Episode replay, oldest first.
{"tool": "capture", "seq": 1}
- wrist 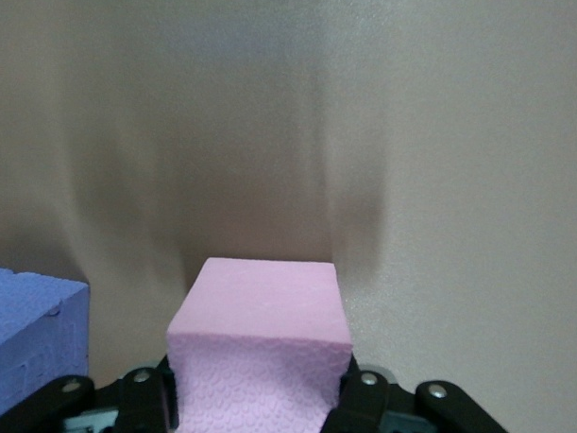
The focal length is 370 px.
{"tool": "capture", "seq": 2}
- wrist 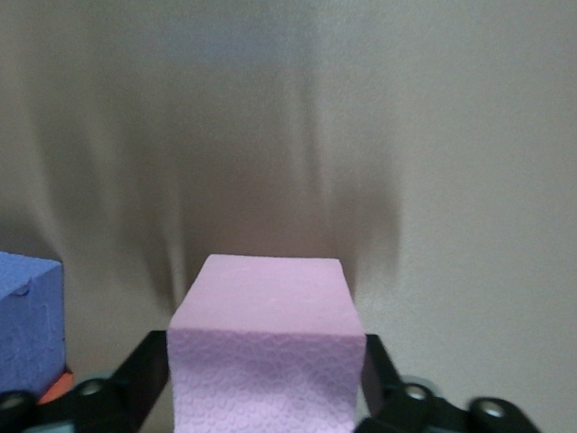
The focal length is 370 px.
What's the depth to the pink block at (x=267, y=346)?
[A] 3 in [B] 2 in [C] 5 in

C

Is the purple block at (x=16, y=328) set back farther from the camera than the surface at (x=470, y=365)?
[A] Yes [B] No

B

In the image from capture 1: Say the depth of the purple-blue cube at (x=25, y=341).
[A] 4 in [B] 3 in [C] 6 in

C

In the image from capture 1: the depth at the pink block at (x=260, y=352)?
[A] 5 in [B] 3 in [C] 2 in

A

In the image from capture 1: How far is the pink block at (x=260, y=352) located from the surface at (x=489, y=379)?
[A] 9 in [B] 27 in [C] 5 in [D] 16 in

C

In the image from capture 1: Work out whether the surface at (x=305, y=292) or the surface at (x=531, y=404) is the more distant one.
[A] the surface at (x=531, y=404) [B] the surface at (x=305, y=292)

A

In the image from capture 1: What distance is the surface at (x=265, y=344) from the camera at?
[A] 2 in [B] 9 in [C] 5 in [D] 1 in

C

